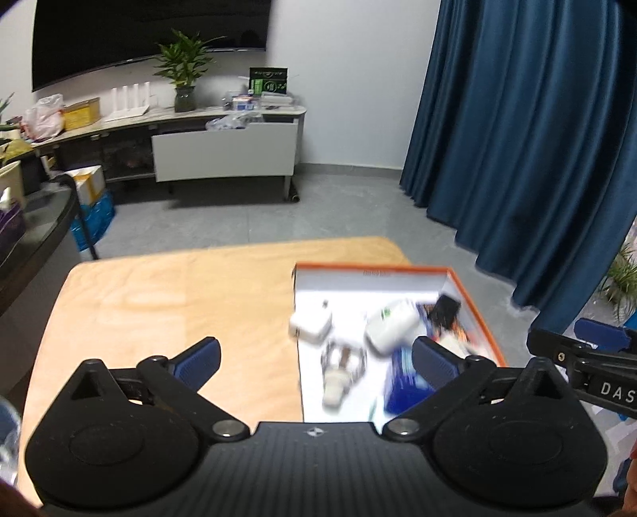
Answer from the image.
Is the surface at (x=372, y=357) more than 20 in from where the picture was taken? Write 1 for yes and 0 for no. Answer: 0
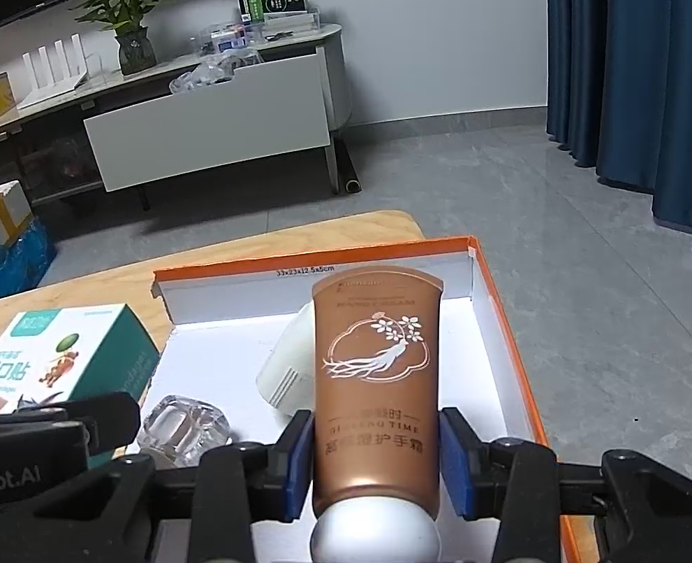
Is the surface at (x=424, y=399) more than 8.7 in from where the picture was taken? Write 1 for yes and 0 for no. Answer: 0
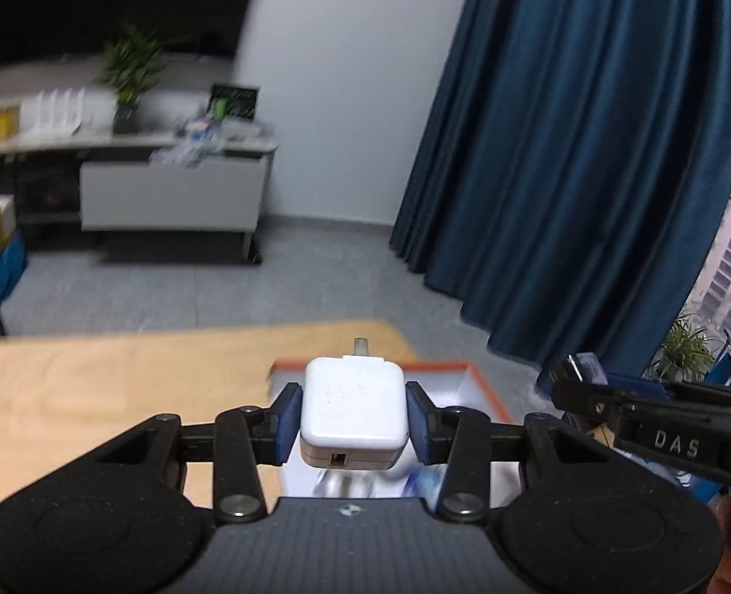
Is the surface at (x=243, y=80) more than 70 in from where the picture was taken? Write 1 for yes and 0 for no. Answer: 0
